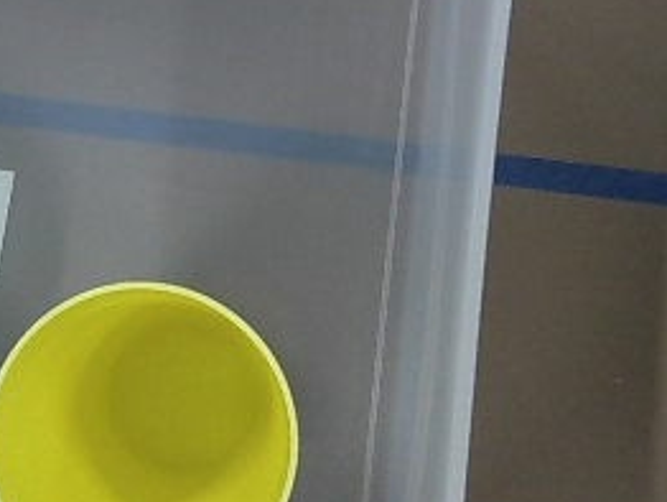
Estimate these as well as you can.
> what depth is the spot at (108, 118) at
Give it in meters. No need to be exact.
0.37 meters
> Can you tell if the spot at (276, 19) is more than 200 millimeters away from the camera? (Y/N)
Y
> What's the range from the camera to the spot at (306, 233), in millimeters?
372 millimeters
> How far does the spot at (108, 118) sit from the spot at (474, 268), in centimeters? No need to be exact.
15 centimeters
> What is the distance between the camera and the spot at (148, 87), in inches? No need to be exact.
15 inches
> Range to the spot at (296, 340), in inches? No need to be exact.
15 inches
